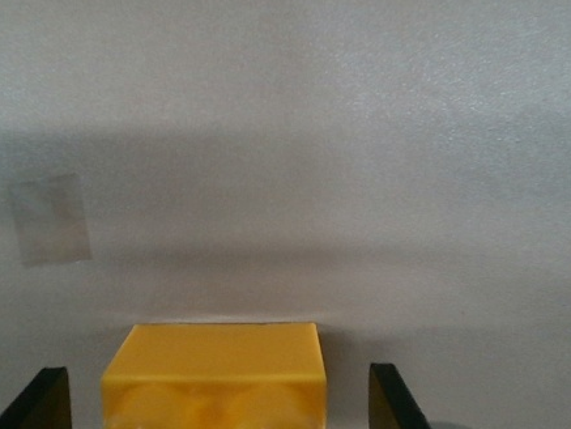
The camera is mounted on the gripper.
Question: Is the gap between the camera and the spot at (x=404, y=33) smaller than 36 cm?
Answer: yes

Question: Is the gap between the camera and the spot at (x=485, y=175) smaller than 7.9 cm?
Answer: no

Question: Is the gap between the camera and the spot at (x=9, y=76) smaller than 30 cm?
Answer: yes

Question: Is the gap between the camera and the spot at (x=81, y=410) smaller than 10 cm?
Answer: no

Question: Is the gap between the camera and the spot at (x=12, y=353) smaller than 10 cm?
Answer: no

